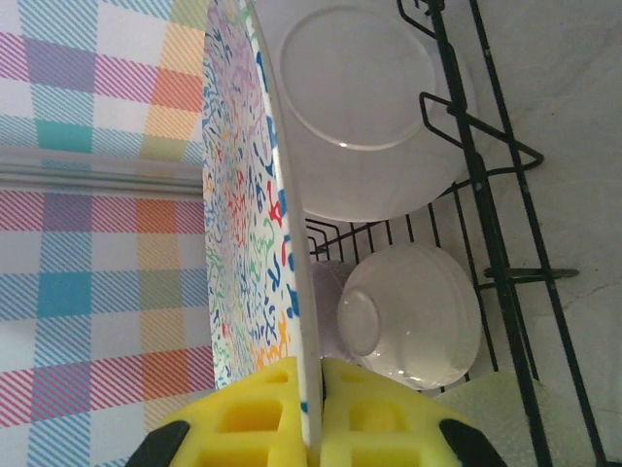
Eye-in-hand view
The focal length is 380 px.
From where the camera sits, does pixel x=57, y=17 lie nearer than the cream bowl located at x=408, y=317? True or false?
Answer:
false
From where the camera sits, does pixel x=482, y=209 lie nearer than pixel x=54, y=36? True or false?
Answer:
true
From where the camera sits, does pixel x=37, y=164 lie nearer than pixel x=33, y=367? True or false?
Answer:
false
From where the camera sits, does pixel x=291, y=40 lie nearer than pixel x=183, y=44? True or false?
Answer:
true
